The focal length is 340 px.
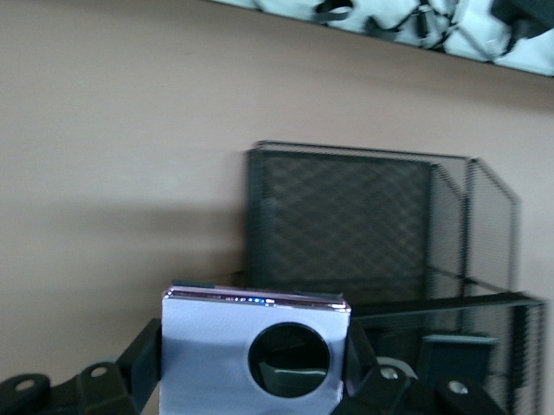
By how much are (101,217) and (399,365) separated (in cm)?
30.6

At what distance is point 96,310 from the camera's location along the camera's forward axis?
1.109ft

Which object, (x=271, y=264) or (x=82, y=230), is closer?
(x=82, y=230)

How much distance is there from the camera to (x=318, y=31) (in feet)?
1.28

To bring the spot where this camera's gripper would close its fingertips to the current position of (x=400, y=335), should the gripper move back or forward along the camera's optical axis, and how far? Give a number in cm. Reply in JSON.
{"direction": "forward", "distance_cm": 10.8}

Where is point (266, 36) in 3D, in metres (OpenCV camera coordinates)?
(-0.015, -0.194, 0.374)

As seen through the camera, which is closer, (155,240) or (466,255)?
(155,240)

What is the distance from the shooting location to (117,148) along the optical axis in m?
0.34

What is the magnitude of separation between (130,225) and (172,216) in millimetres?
43

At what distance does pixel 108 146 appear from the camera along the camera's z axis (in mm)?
336

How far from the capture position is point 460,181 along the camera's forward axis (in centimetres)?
39.1

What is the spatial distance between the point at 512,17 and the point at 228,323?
544 millimetres

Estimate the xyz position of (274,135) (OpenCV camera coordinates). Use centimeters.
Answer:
(-0.5, -8.4, 38.1)

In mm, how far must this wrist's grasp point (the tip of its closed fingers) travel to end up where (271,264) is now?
220

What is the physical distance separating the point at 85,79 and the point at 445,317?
15.68 inches

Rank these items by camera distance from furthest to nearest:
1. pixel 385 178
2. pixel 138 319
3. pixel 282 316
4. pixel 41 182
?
1. pixel 385 178
2. pixel 138 319
3. pixel 41 182
4. pixel 282 316

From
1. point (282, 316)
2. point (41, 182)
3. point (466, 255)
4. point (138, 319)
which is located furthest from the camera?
point (466, 255)

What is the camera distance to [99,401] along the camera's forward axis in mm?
93

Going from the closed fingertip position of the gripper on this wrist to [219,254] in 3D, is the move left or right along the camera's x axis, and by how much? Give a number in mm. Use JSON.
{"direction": "left", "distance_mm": 55}

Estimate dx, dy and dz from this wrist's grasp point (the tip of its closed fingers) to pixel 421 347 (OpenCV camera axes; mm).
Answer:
(130, 57, 115)

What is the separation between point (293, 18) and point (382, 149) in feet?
0.61

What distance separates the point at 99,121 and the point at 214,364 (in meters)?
0.29

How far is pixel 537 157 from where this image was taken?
0.49 m

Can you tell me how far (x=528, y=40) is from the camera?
471 millimetres

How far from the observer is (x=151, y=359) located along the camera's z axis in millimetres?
133

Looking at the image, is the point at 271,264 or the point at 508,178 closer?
the point at 271,264

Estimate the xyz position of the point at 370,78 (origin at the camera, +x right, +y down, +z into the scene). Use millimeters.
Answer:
(112, -161, 411)
